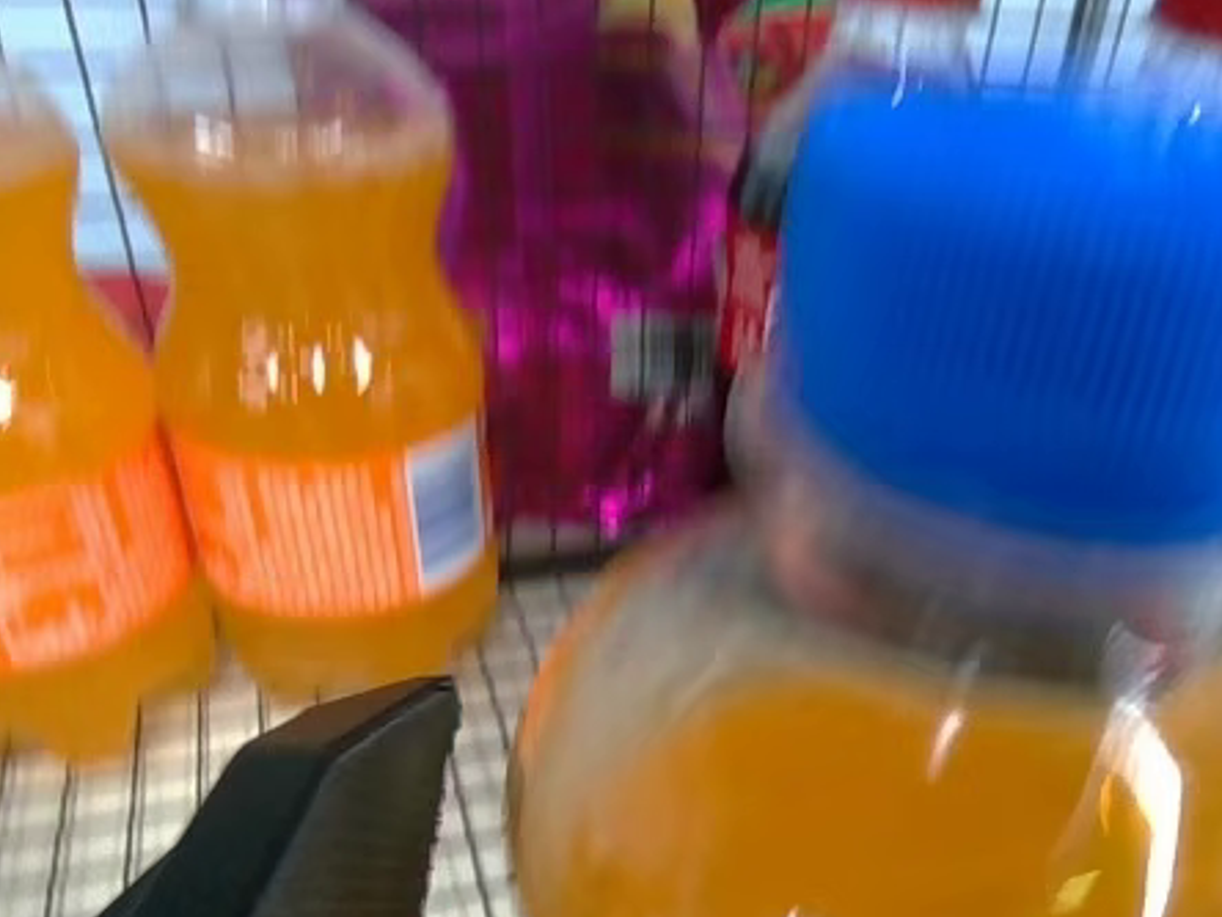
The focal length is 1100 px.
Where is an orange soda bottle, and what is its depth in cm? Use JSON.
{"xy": [279, 133], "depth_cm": 19.2}
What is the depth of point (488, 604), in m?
0.261
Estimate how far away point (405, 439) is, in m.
0.222
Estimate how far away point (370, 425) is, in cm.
21.8
